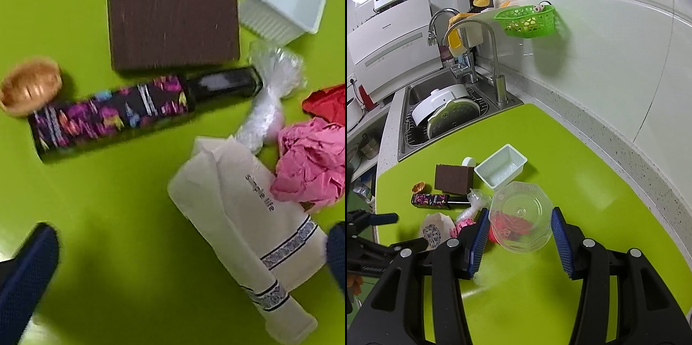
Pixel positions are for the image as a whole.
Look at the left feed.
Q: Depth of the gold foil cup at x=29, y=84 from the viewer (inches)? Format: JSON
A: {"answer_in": 6.3}
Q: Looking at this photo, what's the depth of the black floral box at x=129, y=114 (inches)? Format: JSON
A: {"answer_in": 6.2}
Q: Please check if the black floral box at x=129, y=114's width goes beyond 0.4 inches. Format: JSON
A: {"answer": true}
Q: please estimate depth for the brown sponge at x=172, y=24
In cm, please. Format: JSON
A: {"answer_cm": 16.9}
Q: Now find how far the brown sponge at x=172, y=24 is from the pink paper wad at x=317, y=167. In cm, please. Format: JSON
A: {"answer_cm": 10.7}
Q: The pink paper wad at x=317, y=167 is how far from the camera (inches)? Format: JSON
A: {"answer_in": 6.5}
